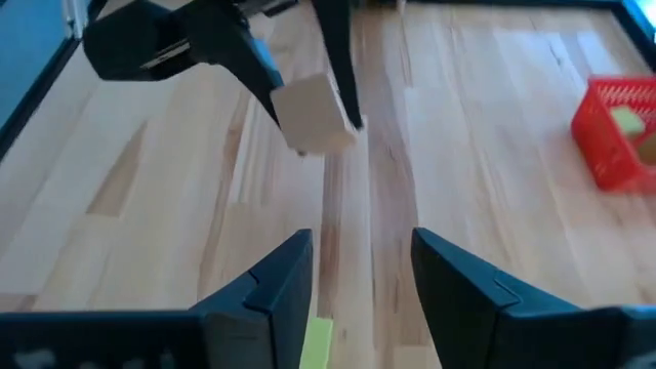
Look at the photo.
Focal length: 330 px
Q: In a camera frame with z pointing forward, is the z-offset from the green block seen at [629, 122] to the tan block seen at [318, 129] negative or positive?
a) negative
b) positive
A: a) negative
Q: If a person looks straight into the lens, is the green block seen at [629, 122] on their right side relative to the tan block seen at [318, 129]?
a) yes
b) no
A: b) no
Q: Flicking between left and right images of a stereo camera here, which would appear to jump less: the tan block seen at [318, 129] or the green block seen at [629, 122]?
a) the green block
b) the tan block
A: a) the green block
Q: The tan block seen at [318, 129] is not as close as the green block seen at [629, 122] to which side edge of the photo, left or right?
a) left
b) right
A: b) right
